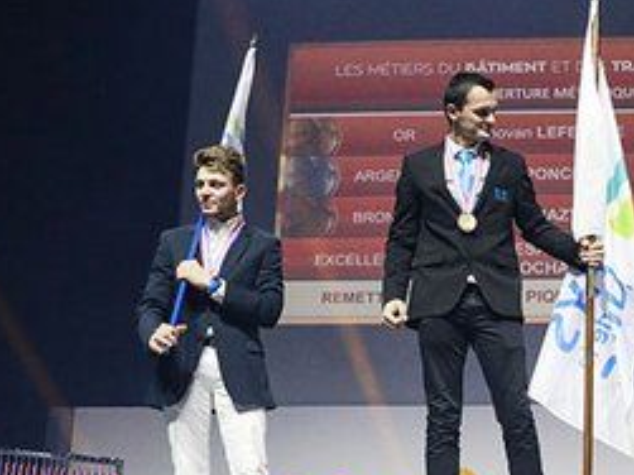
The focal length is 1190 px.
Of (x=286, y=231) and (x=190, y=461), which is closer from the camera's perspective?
(x=190, y=461)

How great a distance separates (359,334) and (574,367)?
9.22 ft

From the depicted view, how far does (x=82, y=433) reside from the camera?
7345mm

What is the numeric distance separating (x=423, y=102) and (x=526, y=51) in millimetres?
613

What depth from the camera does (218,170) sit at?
348 cm

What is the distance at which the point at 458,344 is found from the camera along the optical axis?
3.31m

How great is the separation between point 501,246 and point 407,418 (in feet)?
11.1

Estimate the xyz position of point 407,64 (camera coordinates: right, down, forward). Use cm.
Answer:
(49, -91, 634)

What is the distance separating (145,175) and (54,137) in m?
0.53

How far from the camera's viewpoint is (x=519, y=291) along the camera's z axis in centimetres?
337

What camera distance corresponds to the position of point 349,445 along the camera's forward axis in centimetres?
675

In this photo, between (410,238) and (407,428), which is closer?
(410,238)

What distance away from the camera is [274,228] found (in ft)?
20.3

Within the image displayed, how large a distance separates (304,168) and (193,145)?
23.5 inches

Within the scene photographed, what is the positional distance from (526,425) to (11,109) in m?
4.32

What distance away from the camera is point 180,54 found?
280 inches

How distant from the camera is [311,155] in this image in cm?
626

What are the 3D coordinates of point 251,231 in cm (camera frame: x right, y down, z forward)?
(-19, -2, 359)

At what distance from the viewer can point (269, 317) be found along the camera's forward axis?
3.40 metres

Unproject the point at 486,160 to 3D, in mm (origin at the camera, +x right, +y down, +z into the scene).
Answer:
(494, -225, 3451)
